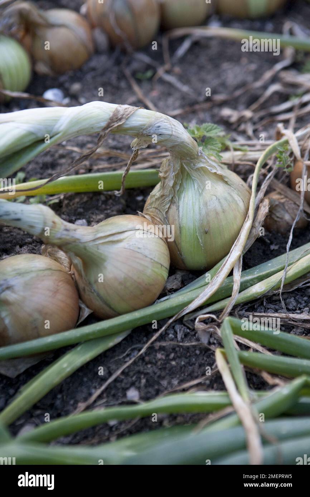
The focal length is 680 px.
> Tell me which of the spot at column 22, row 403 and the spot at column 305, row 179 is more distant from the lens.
The spot at column 305, row 179, it's more distant.
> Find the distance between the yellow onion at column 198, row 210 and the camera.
21.0 inches.
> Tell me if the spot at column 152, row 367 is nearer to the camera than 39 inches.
yes
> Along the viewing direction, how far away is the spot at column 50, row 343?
19.3 inches or so.
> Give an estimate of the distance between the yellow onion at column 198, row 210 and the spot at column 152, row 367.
5.0 inches or so.
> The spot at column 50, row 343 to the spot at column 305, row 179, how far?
Roughly 10.5 inches in a straight line.
